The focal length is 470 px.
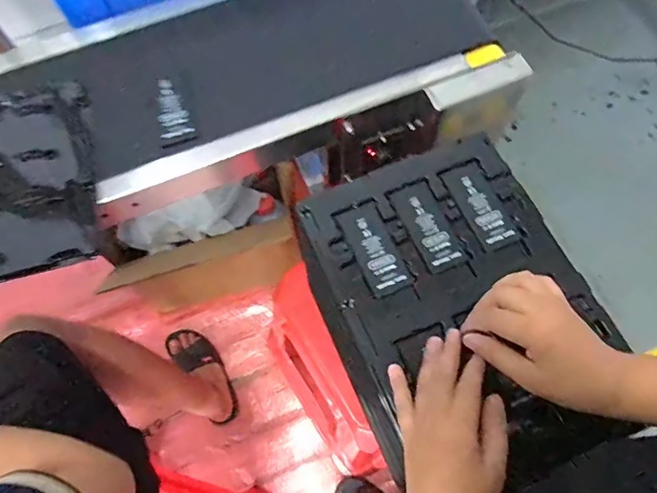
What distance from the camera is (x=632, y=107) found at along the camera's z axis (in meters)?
1.419

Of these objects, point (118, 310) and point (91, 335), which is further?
point (118, 310)

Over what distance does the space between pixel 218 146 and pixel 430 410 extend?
370 mm

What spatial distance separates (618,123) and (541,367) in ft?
4.302

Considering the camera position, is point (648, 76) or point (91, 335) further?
point (648, 76)

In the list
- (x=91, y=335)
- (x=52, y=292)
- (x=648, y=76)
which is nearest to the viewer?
(x=91, y=335)

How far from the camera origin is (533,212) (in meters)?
0.499

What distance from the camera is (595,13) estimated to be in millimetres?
1418

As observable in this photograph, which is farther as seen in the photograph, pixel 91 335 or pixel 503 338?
pixel 91 335

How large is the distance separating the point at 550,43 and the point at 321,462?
4.282ft

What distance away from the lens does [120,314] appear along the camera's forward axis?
3.797 ft

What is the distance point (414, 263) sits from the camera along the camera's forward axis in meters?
0.482

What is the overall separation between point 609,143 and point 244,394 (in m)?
1.244

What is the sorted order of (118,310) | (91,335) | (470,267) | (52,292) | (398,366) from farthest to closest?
(52,292) → (118,310) → (91,335) → (470,267) → (398,366)

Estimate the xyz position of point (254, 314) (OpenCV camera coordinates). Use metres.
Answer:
(-0.191, 0.176, 1.209)

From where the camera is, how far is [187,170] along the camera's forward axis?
1.757ft

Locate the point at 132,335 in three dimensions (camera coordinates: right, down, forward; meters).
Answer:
(-0.484, 0.221, 1.156)

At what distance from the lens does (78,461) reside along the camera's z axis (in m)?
0.401

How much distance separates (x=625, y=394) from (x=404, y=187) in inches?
10.82

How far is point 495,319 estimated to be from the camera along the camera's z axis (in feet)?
1.289

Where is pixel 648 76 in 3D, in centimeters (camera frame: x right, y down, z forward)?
(95.3, -50.6, 144.8)

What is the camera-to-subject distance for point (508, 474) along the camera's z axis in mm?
356

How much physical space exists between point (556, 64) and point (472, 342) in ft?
4.217
